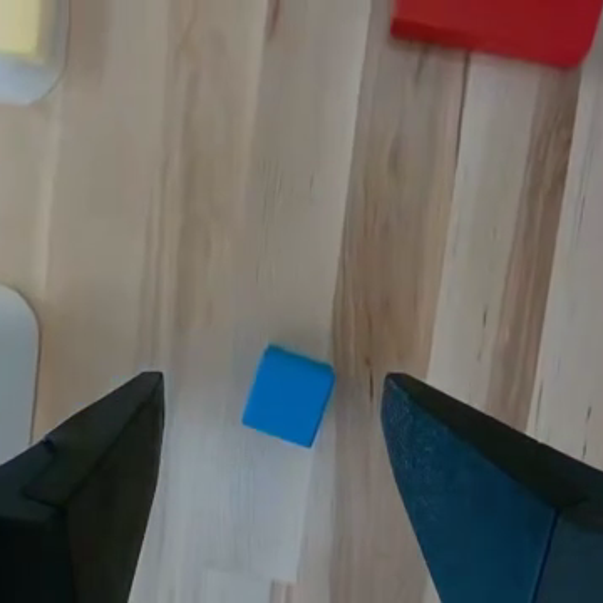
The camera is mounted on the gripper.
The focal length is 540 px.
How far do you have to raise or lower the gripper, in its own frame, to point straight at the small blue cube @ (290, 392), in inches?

Move 2 in down.

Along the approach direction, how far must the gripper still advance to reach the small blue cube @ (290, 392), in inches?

Still 4 in.

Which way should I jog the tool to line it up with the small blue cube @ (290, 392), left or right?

The answer is right.

